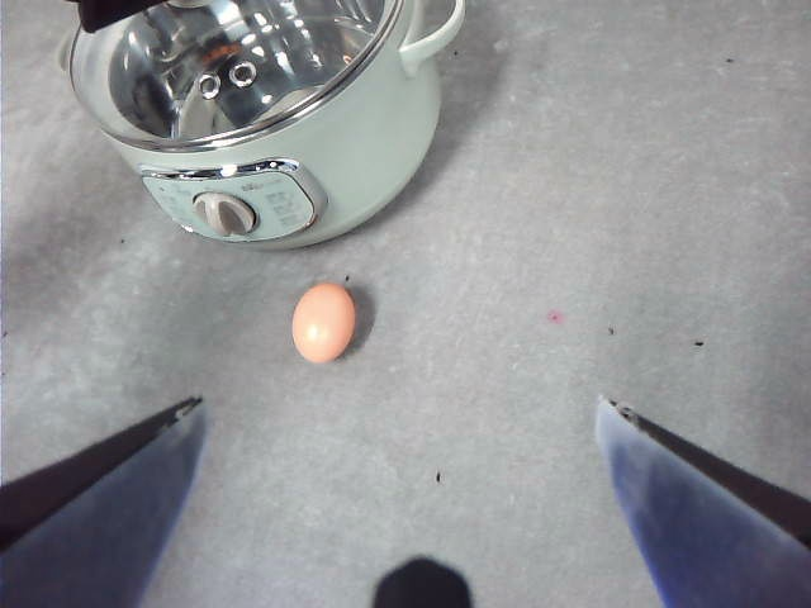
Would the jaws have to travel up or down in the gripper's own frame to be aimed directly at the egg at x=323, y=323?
down
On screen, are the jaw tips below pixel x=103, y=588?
no
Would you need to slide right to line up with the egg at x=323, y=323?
no
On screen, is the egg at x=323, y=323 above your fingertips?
yes
